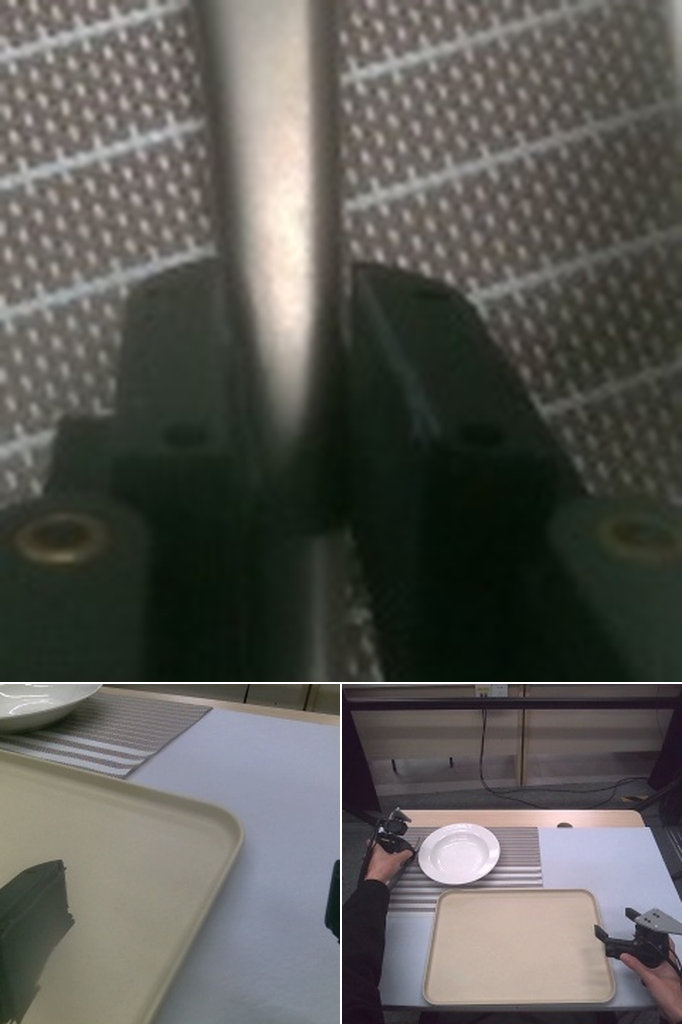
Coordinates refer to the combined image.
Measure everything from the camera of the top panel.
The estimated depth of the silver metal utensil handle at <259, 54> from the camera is 9.6 centimeters.
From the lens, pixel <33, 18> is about 11.0 centimeters away.
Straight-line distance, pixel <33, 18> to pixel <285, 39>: 3.0 centimeters.
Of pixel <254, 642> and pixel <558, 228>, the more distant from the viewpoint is pixel <558, 228>.
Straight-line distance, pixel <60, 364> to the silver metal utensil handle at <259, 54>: 3.6 centimeters.
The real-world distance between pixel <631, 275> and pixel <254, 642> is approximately 5.4 centimeters.
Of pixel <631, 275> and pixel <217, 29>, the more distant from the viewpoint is pixel <631, 275>.
